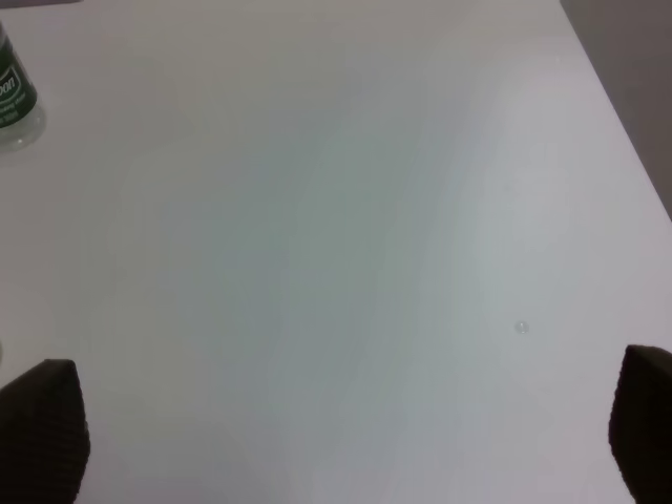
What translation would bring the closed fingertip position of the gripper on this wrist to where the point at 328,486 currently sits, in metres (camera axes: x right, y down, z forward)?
(-0.007, 0.086, 0.204)

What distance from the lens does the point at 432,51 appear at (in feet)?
1.768

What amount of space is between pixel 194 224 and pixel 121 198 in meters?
0.058

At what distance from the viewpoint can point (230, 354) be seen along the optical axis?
0.368m

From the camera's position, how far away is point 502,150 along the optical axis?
0.469 metres

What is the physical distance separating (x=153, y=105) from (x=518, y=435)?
1.172 feet

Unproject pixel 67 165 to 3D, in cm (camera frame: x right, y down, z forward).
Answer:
(-19.1, -6.5, 45.9)

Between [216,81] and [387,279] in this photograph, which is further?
[216,81]

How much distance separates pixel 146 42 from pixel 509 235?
0.347 meters

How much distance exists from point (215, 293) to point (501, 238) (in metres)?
0.189

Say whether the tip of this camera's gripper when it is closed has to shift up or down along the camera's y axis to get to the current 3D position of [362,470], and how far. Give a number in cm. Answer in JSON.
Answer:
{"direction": "down", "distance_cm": 8.0}

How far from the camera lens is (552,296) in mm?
393

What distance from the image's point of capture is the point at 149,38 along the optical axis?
0.549m

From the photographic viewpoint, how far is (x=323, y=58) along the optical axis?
1.752 feet

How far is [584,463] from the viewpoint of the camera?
33.1 centimetres

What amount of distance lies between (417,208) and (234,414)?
18.6 cm

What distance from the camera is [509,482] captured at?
1.067ft

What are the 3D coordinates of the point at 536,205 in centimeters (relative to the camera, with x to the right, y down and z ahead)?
(13.9, -3.5, 43.7)

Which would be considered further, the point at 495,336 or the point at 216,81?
the point at 216,81

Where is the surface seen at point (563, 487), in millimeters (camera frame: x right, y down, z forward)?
(116, 117, 324)

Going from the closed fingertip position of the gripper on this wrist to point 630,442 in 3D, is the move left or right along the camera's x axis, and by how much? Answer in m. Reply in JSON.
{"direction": "right", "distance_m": 0.049}

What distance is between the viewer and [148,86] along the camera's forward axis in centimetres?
51.0

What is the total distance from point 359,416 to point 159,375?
0.116m

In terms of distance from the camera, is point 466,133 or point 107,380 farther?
point 466,133

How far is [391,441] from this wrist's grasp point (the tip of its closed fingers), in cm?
23.0
